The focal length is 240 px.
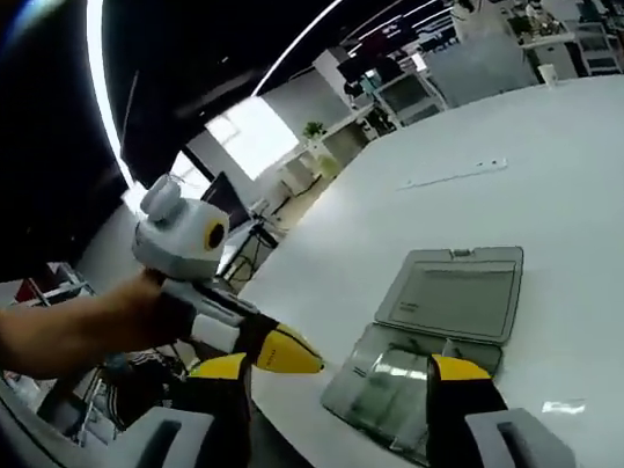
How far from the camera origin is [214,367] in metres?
0.09

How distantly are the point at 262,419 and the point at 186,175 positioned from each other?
4.14m

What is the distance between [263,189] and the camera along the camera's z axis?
4827 mm

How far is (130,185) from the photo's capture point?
332.2cm

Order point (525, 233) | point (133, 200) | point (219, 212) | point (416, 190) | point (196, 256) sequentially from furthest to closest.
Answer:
point (133, 200) → point (416, 190) → point (525, 233) → point (219, 212) → point (196, 256)

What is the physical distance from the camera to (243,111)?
458.6 centimetres

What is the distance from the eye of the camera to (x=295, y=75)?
198.80 inches

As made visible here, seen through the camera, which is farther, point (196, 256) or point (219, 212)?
point (219, 212)

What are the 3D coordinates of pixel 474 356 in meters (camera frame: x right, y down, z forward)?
(0.151, 0.114, 0.171)

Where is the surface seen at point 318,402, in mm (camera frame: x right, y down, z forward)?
(5, 225, 272)

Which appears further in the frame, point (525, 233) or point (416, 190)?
point (416, 190)

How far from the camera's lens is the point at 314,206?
3.221ft

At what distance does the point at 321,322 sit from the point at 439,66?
3.646ft

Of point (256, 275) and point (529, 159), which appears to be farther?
point (256, 275)

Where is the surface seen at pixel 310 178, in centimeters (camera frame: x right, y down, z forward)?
(-3.0, -109.5, 478.4)

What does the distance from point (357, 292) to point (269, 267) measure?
452 mm

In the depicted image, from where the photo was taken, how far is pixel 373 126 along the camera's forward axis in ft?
11.78

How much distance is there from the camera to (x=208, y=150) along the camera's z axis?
4320 millimetres

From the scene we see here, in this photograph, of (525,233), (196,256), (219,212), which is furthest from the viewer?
(525,233)

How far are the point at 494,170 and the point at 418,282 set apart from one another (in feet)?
1.00

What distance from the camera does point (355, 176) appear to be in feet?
3.05

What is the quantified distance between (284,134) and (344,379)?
530.6cm

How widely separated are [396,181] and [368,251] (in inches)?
10.95
